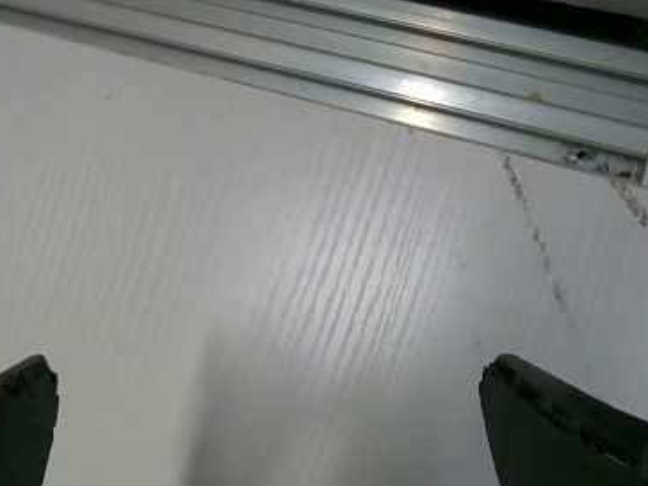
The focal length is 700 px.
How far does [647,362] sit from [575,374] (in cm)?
2.0

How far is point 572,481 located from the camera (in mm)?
105

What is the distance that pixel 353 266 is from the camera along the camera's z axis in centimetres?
22.7

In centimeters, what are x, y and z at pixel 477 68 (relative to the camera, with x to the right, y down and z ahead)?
(5.3, -6.1, 24.9)

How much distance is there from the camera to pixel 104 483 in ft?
0.751

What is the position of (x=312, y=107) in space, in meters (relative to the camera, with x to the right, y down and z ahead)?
(-0.004, -0.045, 0.237)

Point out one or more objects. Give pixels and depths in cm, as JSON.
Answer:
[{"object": "edge rail", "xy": [410, 70], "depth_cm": 25.3}]

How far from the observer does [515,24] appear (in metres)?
0.251

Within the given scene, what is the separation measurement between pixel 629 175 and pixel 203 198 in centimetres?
13.9

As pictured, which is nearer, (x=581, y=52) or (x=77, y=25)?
(x=581, y=52)

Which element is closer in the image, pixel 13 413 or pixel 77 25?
pixel 13 413

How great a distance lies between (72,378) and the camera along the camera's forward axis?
235 millimetres

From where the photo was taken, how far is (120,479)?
0.749 feet

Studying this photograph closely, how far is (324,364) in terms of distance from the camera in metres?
0.225

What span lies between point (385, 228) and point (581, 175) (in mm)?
62

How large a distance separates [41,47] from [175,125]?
6.3cm

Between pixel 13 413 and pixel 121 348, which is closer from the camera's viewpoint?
pixel 13 413

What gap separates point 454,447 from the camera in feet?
0.707
